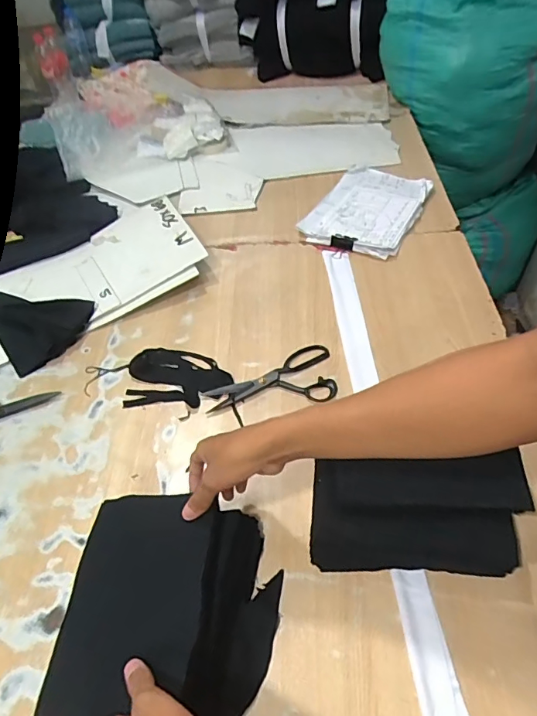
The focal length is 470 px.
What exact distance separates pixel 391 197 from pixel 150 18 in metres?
1.295

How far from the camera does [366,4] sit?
1.304m

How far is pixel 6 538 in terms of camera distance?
2.087 ft

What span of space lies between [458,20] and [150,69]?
3.021 ft

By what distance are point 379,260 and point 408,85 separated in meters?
0.712

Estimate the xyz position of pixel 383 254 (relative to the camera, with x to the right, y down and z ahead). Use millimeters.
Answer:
(231, -208, 943)

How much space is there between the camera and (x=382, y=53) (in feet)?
4.538

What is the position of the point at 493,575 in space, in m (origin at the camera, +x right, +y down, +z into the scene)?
(0.265, 0.256, 0.551)

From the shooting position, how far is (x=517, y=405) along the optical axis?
35.7cm

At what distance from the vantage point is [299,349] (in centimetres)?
81.2

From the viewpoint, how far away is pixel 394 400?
1.357 ft

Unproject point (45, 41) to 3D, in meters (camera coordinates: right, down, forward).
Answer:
(-0.711, -1.009, 1.492)

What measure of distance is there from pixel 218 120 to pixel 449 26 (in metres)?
0.655

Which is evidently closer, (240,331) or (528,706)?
(528,706)

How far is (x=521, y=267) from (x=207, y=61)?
148.0cm

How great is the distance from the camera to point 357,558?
0.574 metres

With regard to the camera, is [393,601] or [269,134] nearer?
[393,601]

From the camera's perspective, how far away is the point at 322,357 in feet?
2.641

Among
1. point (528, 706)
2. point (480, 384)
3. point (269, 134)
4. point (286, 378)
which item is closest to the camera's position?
point (480, 384)

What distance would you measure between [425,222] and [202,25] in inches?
50.50

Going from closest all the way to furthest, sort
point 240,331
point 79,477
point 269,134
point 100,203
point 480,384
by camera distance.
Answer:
1. point 480,384
2. point 79,477
3. point 240,331
4. point 100,203
5. point 269,134

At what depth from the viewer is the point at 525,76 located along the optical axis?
46.96 inches

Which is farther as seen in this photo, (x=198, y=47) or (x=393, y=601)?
(x=198, y=47)
